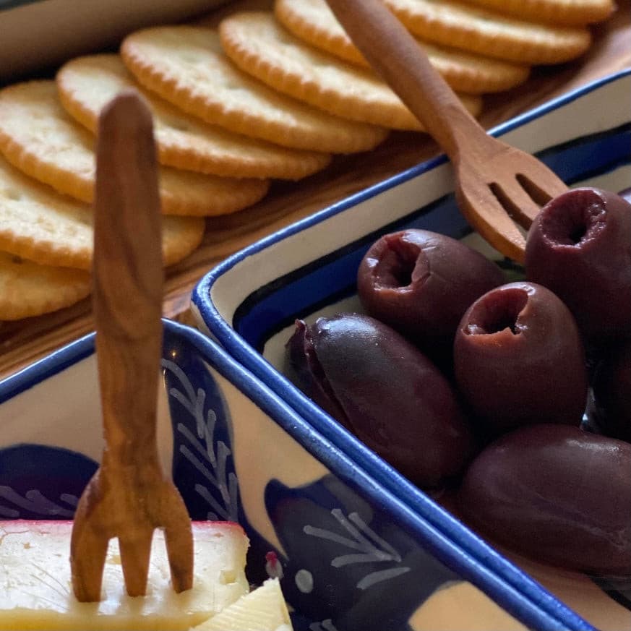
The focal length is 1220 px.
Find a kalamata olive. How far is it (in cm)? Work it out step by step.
Position in the image: (382, 395)
Opposite edges: (298, 321), (463, 465)
Size in the image = sqrt((463 - 298)^2 + (465 - 321)^2) = 219 px
Physical size ≈ 2.8 cm
Distance from the camera = focal length * physical size / size in the image = 1220 * 2.8 / 219 = 15.6 cm
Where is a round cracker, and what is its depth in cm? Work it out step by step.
Position in the image: (179, 128)
Opposite edges: (58, 76), (301, 178)
Size in the image = sqrt((301 - 58)^2 + (178 - 76)^2) = 264 px
Physical size ≈ 4.8 cm
Distance from the camera = focal length * physical size / size in the image = 1220 * 4.8 / 264 = 22.2 cm
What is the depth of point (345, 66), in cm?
23.8
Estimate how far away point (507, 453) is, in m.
0.148
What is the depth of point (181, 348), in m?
0.152
